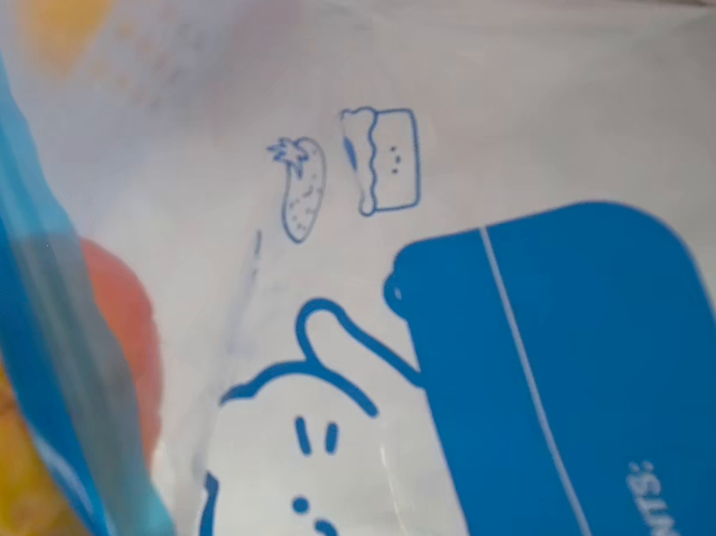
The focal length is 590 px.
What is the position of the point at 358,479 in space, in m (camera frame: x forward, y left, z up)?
(0.219, 0.002, -0.069)

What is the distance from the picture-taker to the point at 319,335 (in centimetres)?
21.8

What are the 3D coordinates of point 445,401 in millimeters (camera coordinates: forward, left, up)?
(220, -26, -42)

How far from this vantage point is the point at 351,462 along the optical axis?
219 millimetres

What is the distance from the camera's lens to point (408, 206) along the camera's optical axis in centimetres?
21.9

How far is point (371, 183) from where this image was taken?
21.9cm

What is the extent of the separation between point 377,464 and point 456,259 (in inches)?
2.81

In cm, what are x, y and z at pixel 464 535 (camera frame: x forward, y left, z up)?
(21.9, -3.1, -8.2)

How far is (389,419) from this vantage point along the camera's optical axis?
22.0 centimetres

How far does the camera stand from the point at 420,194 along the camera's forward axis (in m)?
0.220

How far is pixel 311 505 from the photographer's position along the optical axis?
219mm

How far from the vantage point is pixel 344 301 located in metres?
0.218

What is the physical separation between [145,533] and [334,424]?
150mm

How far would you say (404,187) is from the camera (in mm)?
219
